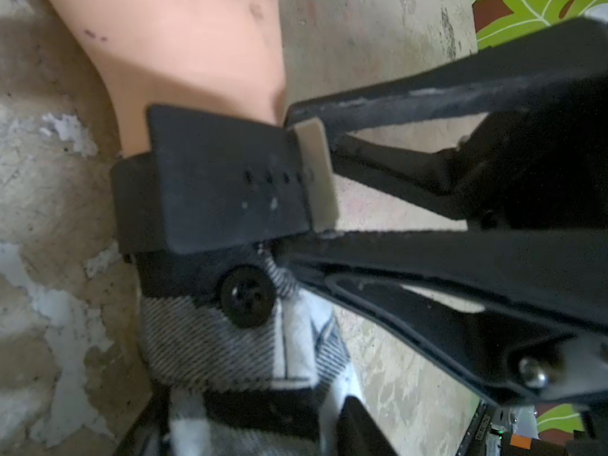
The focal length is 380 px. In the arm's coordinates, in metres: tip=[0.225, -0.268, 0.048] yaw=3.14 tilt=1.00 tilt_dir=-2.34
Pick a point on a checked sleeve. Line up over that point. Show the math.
Checked sleeve: at (235, 352)
Going straight down, the gripper lands at: (257, 419)
Error right in the image ≈ -0.016 m
Error up in the image ≈ 0.018 m
Image right, in the arm's axes = (cos(yaw), sin(yaw)) = (cos(3.14), sin(3.14)) = (-1.000, 0.002)
Image up, in the arm's axes = (-sin(yaw), cos(yaw)) = (-0.002, -1.000)
Move = error right * image right + error up * image up = -0.016 * (-1.000, 0.002) + 0.018 * (-0.002, -1.000) = (0.016, -0.018) m
Goal = tip + move = (0.225, -0.268) + (0.016, -0.018) = (0.241, -0.286) m
Distance to move = sqrt(0.016^2 + (-0.018)^2) = 0.024 m
Lined up before the move (within 0.02 m)? 0.024 >= 0.02, so no
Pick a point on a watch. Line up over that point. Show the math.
Watch: at (219, 191)
Going straight down, the gripper lands at: (257, 419)
Error right in the image ≈ -0.024 m
Error up in the image ≈ 0.050 m
Image right, in the arm's axes = (cos(yaw), sin(yaw)) = (cos(3.14), sin(3.14)) = (-1.000, 0.002)
Image up, in the arm's axes = (-sin(yaw), cos(yaw)) = (-0.002, -1.000)
Move = error right * image right + error up * image up = -0.024 * (-1.000, 0.002) + 0.050 * (-0.002, -1.000) = (0.024, -0.050) m
Goal = tip + move = (0.225, -0.268) + (0.024, -0.050) = (0.249, -0.318) m
Distance to move = sqrt(0.024^2 + (-0.050)^2) = 0.055 m
Lined up before the move (within 0.02 m)? 0.055 >= 0.02, so no
